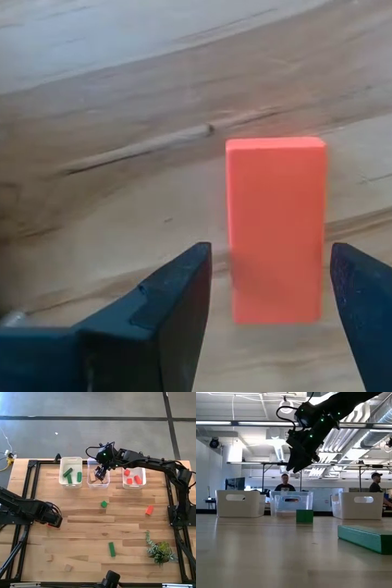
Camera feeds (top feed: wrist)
The Euclidean distance from the gripper fingertips to the red bar at (275, 228) is 1.1 centimeters.
